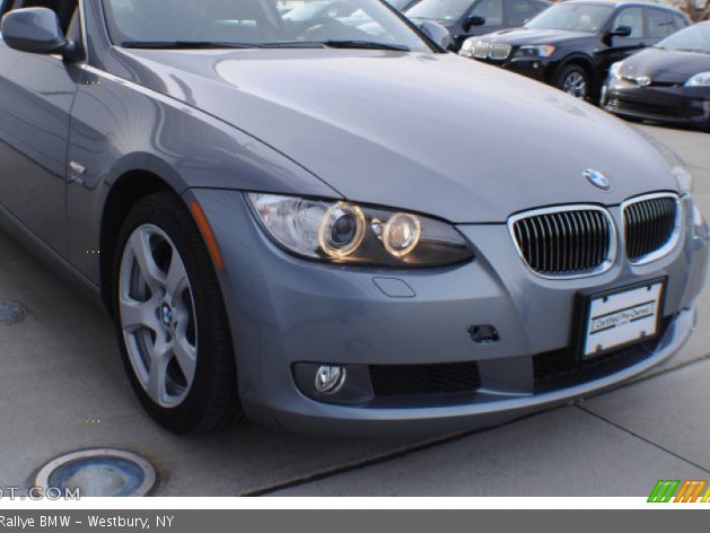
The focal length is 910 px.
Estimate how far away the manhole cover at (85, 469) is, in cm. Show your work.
Endpoints: (31, 476), (157, 476)
Real span ≈ 34.9 cm
Span in pixels = 157 − 31 = 126 px
Depth = focal length × real span ÷ span in pixels = 910 × 34.9 ÷ 126 = 252.1 cm
